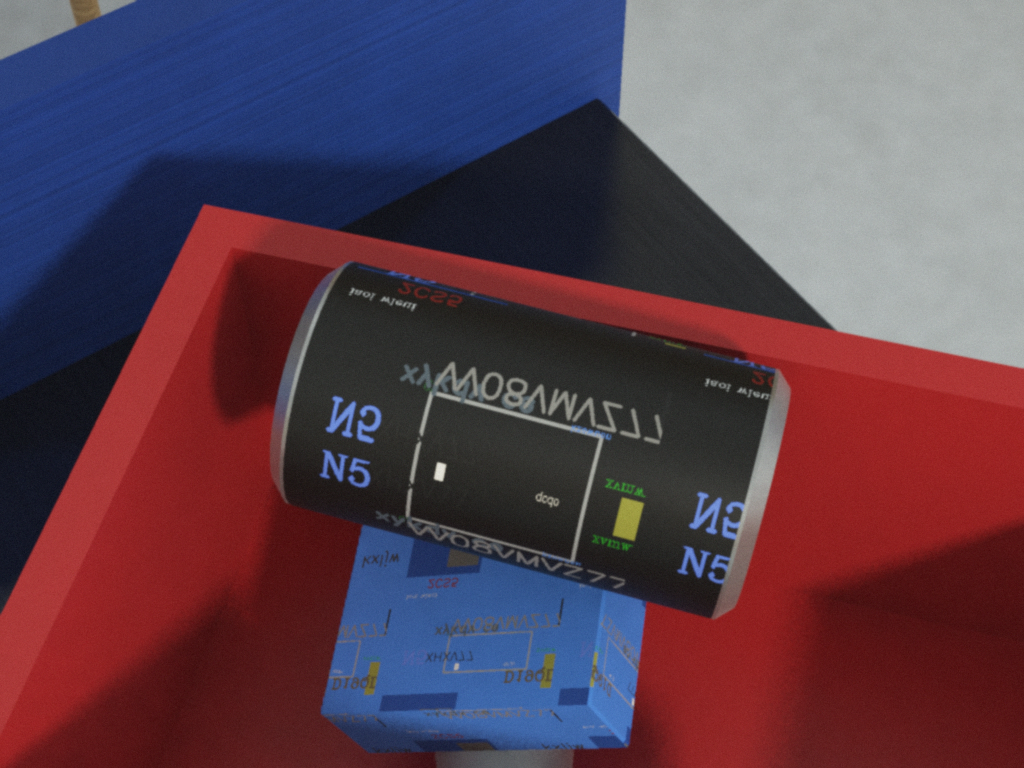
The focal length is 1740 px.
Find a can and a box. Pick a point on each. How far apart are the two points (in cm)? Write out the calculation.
Can: at (528, 437), depth: about 41.8 cm
Box: at (478, 654), depth: about 46.7 cm
Difference in the image plane: about 6.1 cm
Depth difference = 46.7 - 41.8 = 4.9 cm
Straight-line distance = sqrt(difference in the image plane^2 + depth difference^2) = sqrt(6.1^2 + 4.9^2) = 7.8 cm
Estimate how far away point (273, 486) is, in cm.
58.1
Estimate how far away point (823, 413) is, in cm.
47.9
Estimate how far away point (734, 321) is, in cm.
47.3
